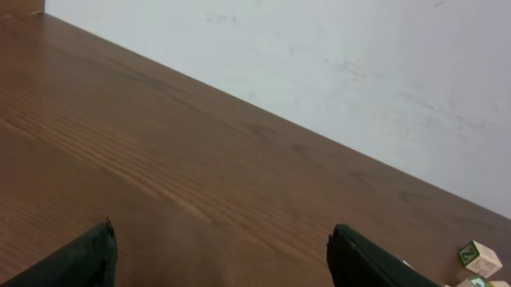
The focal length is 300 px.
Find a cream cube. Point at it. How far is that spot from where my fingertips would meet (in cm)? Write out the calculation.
Where the fingertips would meet: at (220, 238), depth: about 9.5 cm
Cream cube: at (478, 257), depth: about 39.2 cm
Ahead = object depth - fingertip depth = 39.2 - 9.5 = 29.7 cm
Right of the fingertips: about 34.1 cm
Down from the fingertips: about 13.1 cm
Distance = sqrt(ahead^2 + right^2 + down^2) = sqrt(29.7^2 + 34.1^2 + 13.1^2) = 47.1 cm
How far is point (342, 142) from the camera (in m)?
0.601
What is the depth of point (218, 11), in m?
0.551
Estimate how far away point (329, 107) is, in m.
0.578
